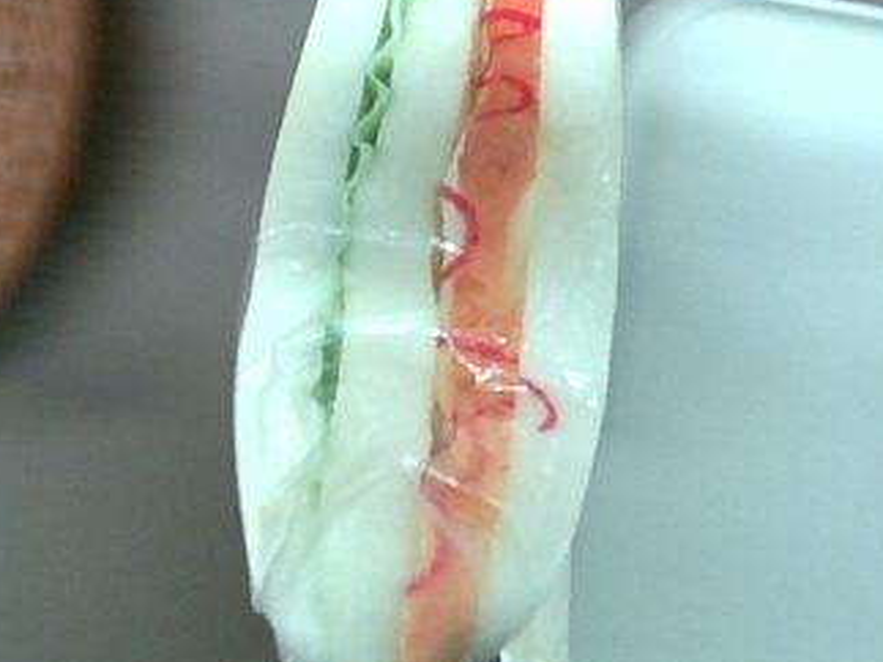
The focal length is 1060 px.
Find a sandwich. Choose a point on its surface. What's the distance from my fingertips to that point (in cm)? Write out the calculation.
Where the fingertips would meet: at (409, 620), depth ~ 16.3 cm
Sandwich: at (427, 403), depth ~ 13.3 cm
Forward = object depth - fingertip depth = 13.3 - 16.3 = -3.0 cm
Right of the fingertips ~ 0.5 cm
Down from the fingertips ~ -3.7 cm
Total distance = sqrt(forward**2 + right**2 + down**2) = sqrt((-3.0)**2 + 0.5**2 + (-3.7)**2) = 4.8 cm
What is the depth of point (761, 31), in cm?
31.1
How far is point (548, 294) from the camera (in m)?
0.140
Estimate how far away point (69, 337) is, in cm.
36.3
